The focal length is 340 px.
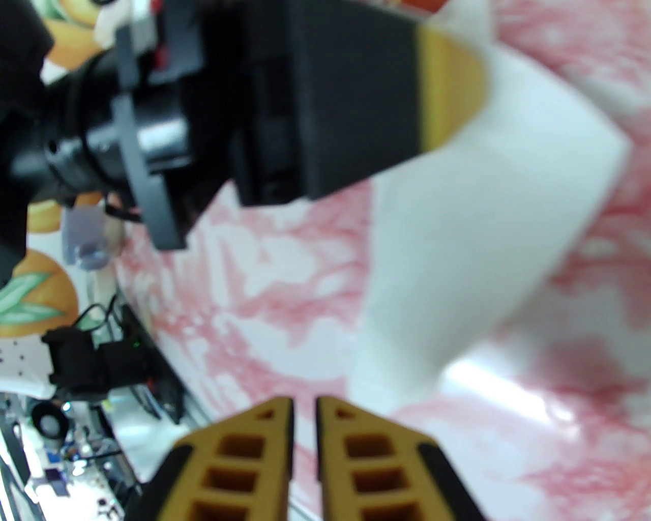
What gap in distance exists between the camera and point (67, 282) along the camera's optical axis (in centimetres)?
55.7

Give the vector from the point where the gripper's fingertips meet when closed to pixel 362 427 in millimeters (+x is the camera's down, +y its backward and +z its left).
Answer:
(-7, 21, -11)

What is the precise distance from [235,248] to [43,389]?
0.273 metres

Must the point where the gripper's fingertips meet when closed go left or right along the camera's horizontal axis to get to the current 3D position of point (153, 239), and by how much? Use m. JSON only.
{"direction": "left", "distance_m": 0.040}

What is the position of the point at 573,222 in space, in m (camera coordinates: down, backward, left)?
(-0.008, -0.090, -0.095)

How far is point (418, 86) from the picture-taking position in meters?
0.073

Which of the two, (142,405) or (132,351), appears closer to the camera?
(132,351)

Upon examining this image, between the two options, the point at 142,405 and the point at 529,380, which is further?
the point at 142,405

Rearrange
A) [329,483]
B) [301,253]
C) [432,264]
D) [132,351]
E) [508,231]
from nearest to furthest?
[329,483], [508,231], [432,264], [301,253], [132,351]

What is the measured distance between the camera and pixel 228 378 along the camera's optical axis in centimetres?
25.6

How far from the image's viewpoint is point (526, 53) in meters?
0.098

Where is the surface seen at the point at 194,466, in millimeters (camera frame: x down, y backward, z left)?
(43, -53, 22)

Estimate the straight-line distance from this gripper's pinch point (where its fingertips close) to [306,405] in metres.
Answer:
0.115

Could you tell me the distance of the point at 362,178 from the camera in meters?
0.087

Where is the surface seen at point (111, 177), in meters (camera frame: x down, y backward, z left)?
(-0.023, -0.099, 0.066)

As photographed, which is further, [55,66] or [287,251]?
[55,66]

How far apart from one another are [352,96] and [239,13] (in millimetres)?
40

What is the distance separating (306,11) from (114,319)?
1.695ft

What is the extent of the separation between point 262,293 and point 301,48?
6.67 inches

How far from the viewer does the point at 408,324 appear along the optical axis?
0.145m

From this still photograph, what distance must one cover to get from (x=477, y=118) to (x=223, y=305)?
21.3 cm

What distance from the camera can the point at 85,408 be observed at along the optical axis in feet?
3.220

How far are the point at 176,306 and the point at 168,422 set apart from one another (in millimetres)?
187

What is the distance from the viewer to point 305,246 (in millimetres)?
190

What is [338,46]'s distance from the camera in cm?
6.9

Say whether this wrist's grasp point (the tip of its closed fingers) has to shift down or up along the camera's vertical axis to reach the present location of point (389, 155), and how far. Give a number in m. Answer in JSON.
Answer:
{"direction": "up", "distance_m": 0.072}

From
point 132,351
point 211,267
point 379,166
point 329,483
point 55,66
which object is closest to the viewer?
point 329,483
